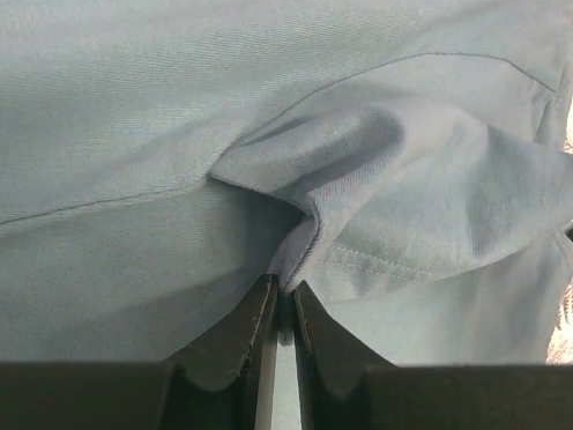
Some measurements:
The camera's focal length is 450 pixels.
Q: In this picture, how far from the camera is the blue-grey t-shirt at (307,229) in cm? No need to be exact.
A: Its depth is about 14 centimeters.
Q: For the surface at (351,204) and the surface at (519,173), whose distance to the camera is larger?
A: That's the surface at (519,173).
Q: depth from camera for the surface at (102,286)
Give it in cm. No need to be exact.
A: Approximately 12 centimeters.
Q: What distance is the surface at (46,308) from the camera at in cm? No need to be exact.
A: About 12 centimeters from the camera.
